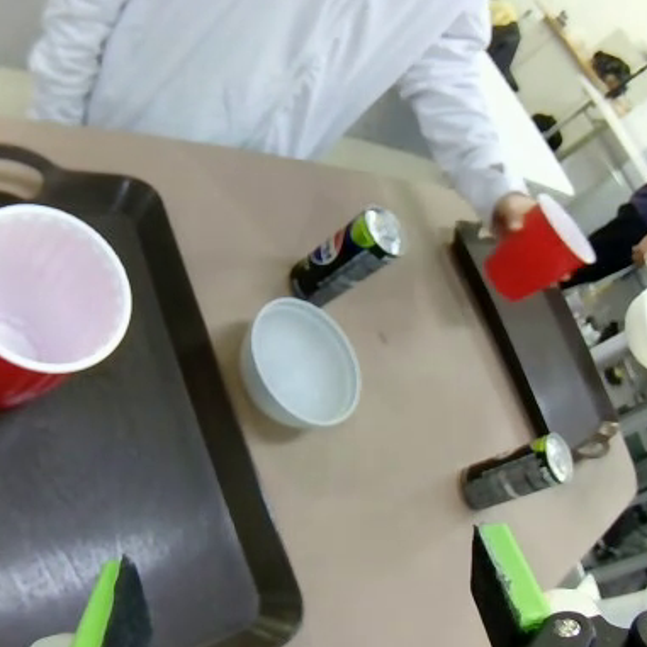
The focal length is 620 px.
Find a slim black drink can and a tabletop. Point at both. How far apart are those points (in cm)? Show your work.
Slim black drink can: pixel (347, 255), depth ≈ 54.5 cm
Tabletop: pixel (381, 462), depth ≈ 57.1 cm
Difference across the image ≈ 19.7 cm
Depth difference = 57.1 - 54.5 = 2.6 cm
Straight-line distance = √(difference across the image² + depth difference²) = √(19.7² + 2.6²) = 19.9 cm
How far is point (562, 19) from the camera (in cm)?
373.0
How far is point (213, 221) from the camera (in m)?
0.577
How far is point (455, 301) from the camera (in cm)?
80.3
